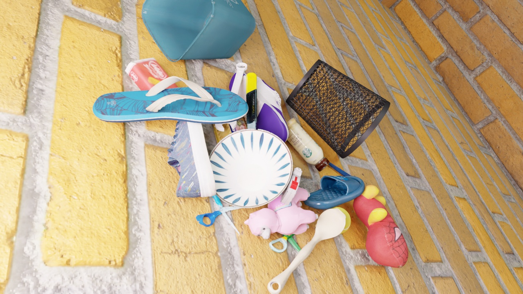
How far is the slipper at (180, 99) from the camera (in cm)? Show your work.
Edges: (94, 103), (247, 105)
Real size parallel to the image plane ≈ 29.8 cm
Size in the image = √((247 - 94)² + (105 - 103)²) = 153 px
Focal length ≈ 370 px
Depth = focal length × real size / size in the image = 370 × 29.8 / 153 = 72.1 cm
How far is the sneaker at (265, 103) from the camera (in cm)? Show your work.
Edges: (244, 74), (278, 136)
Real size parallel to the image plane ≈ 18.8 cm
Size in the image = √((278 - 244)² + (136 - 74)²) = 71 px
Depth = focal length × real size / size in the image = 370 × 18.8 / 71 = 98.0 cm
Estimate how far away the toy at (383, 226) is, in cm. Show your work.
Edges: (365, 186), (404, 265)
Real size parallel to the image plane ≈ 22.8 cm
Size in the image = √((404 - 365)² + (265 - 186)²) = 88 px
Depth = focal length × real size / size in the image = 370 × 22.8 / 88 = 95.9 cm
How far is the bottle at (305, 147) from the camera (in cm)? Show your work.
Edges: (286, 122), (326, 166)
Real size parallel to the image plane ≈ 16.4 cm
Size in the image = √((326 - 286)² + (166 - 122)²) = 59 px
Depth = focal length × real size / size in the image = 370 × 16.4 / 59 = 102.8 cm
